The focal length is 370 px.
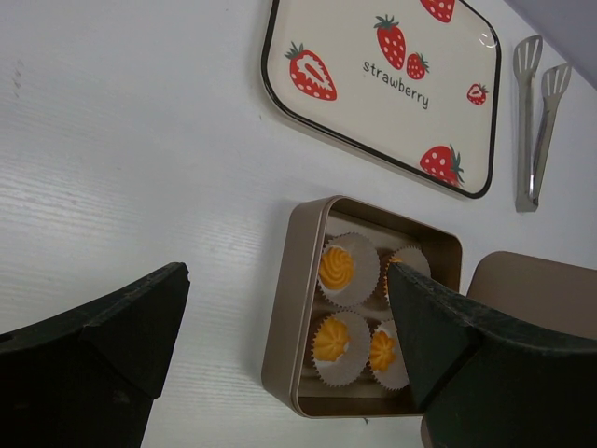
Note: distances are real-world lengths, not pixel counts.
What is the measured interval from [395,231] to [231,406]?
0.24 m

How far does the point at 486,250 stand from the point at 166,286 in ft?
1.59

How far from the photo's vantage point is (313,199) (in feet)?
1.19

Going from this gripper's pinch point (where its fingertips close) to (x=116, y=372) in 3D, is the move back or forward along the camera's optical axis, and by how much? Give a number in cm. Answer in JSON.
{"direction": "back", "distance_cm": 5.8}

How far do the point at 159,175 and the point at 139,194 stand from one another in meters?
0.02

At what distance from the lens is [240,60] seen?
33.0cm

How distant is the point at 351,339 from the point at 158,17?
33.0cm

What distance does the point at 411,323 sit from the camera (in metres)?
0.12

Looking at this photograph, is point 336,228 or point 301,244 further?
point 336,228

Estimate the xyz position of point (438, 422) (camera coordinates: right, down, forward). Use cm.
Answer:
(3.8, 5.3, 9.9)

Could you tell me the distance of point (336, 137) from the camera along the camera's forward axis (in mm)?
365

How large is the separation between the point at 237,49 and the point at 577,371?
13.70 inches

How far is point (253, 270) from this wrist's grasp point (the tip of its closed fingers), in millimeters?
181

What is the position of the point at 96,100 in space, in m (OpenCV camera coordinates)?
(-0.152, -0.096, 0.269)

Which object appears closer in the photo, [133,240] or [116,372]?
[116,372]

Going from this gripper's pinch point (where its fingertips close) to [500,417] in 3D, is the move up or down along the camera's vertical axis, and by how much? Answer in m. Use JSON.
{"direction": "down", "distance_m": 0.020}

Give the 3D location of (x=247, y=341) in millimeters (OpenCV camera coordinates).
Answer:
(-47, 98, 318)

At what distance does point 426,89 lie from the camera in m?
0.46

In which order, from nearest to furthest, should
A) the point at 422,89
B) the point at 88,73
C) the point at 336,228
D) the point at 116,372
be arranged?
1. the point at 116,372
2. the point at 88,73
3. the point at 336,228
4. the point at 422,89

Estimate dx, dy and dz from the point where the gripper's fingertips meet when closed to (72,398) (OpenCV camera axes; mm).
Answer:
(-41, 18, -75)

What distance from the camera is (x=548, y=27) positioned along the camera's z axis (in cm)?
61.6

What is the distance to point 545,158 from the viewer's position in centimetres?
57.0

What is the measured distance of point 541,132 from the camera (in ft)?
1.93

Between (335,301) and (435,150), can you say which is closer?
(335,301)

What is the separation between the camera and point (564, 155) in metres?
0.64

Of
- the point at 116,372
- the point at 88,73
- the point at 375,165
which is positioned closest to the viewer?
the point at 116,372

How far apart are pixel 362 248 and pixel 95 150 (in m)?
0.24
